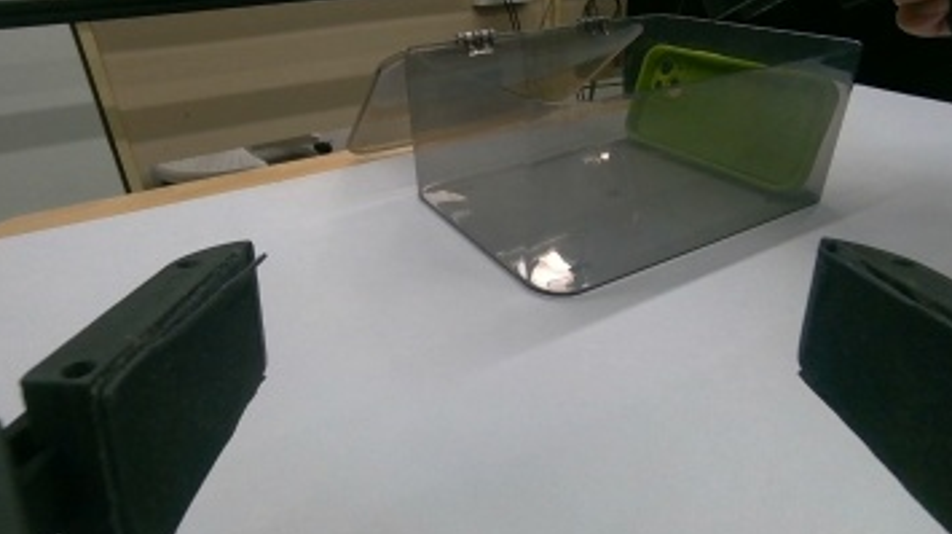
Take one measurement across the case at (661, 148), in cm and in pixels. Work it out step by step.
Physical span: about 25.6 cm
Edges: (417, 174), (838, 130)
Span in pixels = sqrt((838 - 417)^2 + (174 - 130)^2) = 423 px
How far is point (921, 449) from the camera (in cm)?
6.9
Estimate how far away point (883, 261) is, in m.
0.077
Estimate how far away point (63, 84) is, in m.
1.154
